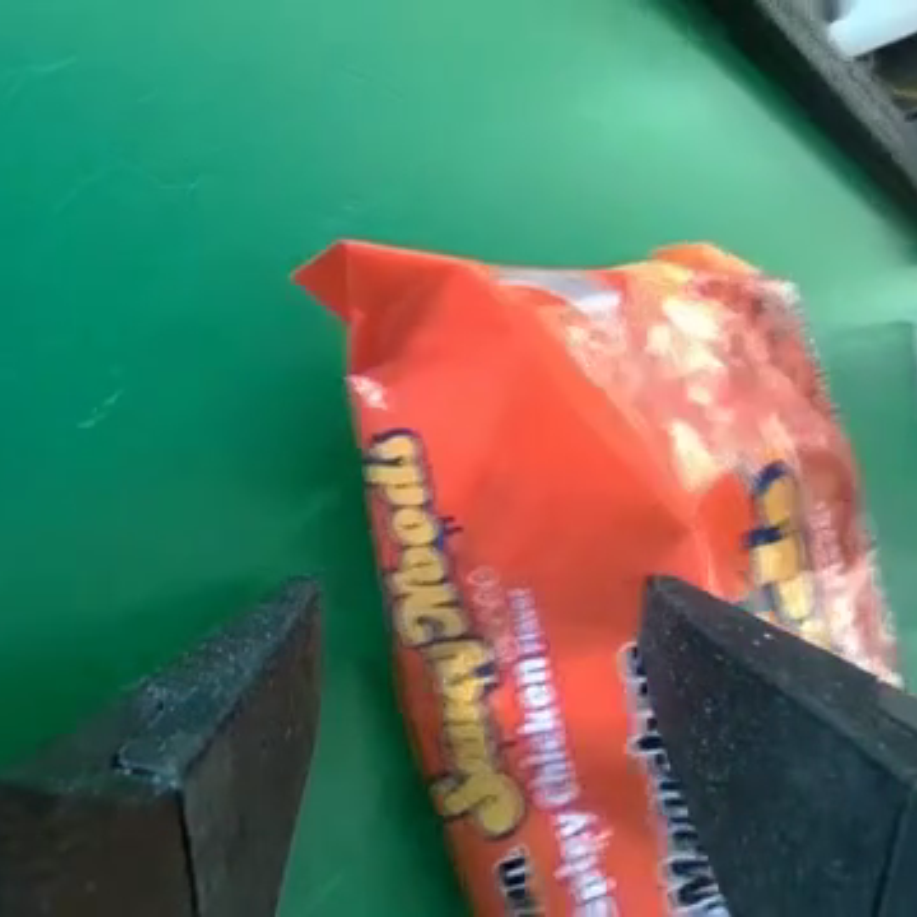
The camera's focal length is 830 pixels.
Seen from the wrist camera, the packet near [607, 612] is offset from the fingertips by 1.6 cm to the right.
